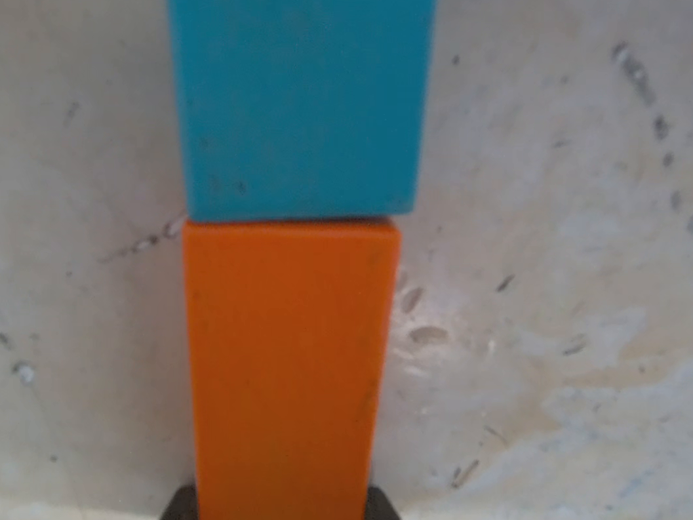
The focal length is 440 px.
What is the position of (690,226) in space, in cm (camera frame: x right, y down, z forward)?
(5.3, -0.5, 8.1)

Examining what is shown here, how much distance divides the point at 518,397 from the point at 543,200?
0.036 m

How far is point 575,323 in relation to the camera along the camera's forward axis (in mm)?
85

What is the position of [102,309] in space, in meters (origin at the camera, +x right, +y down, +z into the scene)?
(-0.041, 0.008, 0.067)

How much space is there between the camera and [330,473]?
0.074 metres

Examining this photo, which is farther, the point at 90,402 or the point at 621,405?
the point at 621,405

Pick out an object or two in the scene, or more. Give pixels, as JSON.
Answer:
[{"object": "teal bar", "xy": [303, 23]}, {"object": "orange bar", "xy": [289, 364]}]

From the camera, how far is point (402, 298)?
0.077 m

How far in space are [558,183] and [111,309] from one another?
73 millimetres

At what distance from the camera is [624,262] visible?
0.268 ft

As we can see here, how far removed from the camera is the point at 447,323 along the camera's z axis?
81 mm

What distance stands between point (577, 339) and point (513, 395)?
0.58 inches

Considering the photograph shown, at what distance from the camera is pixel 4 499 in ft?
0.260

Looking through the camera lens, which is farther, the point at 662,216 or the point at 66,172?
the point at 662,216

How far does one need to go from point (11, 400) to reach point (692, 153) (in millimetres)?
117

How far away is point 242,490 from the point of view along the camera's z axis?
0.072 meters

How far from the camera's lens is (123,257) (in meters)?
0.065

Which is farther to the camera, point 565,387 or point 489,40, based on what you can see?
point 565,387
